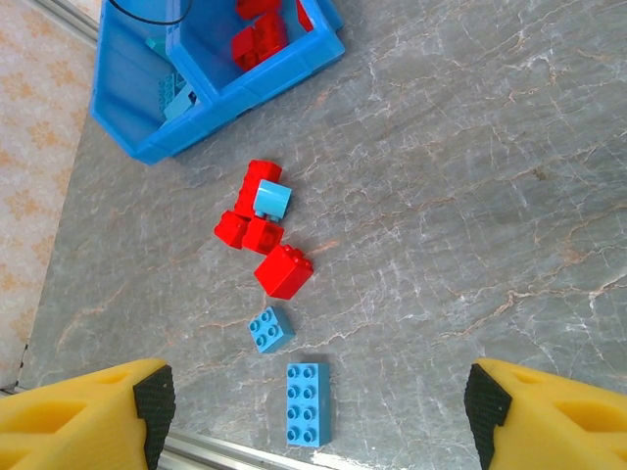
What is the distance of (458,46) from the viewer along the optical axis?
34.8 centimetres

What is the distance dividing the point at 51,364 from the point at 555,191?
68.5 centimetres

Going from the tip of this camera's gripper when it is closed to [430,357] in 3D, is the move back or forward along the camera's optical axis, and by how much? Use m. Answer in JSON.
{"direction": "forward", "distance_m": 0.198}

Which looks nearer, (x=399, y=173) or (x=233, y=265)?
(x=399, y=173)

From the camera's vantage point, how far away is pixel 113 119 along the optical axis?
0.477 metres

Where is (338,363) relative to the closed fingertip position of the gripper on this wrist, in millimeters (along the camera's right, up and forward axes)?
(18, -79, 236)

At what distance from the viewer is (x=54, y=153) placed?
29.78 inches

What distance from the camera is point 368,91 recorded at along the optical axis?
0.389m

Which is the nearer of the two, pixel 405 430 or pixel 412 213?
pixel 405 430

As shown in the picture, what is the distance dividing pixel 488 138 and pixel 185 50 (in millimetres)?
310

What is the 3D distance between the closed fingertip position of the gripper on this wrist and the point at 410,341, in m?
0.228

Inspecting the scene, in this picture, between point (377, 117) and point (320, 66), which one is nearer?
point (377, 117)

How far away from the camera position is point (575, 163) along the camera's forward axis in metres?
0.274

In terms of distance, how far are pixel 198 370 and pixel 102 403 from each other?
0.375 meters

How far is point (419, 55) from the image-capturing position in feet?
1.208

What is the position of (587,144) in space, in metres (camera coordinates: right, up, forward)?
(0.194, 0.063, 0.273)

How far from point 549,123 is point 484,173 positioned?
5.8 cm

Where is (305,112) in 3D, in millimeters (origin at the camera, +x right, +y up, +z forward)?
(-14, 134, 428)

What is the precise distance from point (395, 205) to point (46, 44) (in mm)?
819

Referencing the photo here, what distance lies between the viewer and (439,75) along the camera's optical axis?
351mm

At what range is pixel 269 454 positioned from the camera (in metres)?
0.342

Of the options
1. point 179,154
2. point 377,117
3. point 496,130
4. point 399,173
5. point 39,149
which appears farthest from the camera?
point 39,149

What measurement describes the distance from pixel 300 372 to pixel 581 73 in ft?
1.063

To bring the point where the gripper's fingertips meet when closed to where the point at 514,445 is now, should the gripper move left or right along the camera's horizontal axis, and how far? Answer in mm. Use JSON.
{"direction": "right", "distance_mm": 37}

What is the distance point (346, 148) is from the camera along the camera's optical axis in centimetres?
38.5

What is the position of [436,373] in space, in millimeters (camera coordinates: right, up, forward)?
(89, -106, 286)

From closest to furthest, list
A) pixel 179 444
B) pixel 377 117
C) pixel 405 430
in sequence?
pixel 405 430 < pixel 377 117 < pixel 179 444
